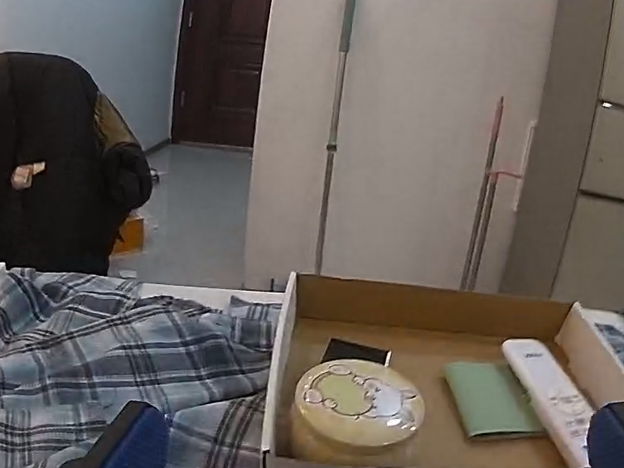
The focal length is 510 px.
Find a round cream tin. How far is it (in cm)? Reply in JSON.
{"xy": [359, 412], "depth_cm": 24.9}
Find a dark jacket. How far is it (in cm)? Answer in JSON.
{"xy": [31, 163], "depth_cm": 113.0}
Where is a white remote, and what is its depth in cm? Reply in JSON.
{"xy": [549, 399], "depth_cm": 32.4}
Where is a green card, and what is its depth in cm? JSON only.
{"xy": [491, 399], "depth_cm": 33.5}
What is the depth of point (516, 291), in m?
1.688
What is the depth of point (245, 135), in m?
4.212
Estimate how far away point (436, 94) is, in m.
1.632
